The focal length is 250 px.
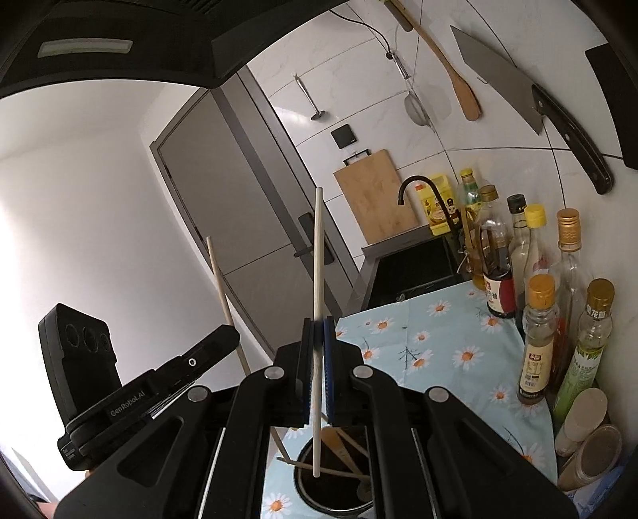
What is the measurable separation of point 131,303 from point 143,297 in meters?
0.087

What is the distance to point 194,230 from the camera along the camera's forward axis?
1475 mm

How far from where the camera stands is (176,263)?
1.401 m

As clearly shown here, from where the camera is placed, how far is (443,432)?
47 millimetres

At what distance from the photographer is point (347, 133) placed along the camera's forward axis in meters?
0.935

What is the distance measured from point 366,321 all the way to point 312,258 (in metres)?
0.679

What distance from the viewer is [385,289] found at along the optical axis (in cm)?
78.6

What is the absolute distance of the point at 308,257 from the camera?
1292 millimetres

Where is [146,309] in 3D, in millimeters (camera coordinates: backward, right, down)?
(-1137, -968, 257)

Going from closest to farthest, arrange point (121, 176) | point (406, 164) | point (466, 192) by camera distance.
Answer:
point (466, 192) → point (406, 164) → point (121, 176)

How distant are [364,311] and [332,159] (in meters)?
0.681

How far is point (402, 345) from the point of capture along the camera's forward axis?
49.6 centimetres

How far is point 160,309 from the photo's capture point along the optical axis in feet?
3.997

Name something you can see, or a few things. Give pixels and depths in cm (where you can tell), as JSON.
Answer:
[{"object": "daisy tablecloth", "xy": [439, 339], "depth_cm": 44.8}, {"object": "open holder", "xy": [309, 493]}, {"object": "white chopstick", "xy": [318, 272]}]

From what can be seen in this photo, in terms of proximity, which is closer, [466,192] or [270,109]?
[466,192]

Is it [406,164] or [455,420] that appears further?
[406,164]

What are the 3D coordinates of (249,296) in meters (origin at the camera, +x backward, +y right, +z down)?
(-1.569, -0.446, 0.208)

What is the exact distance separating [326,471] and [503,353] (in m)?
0.348
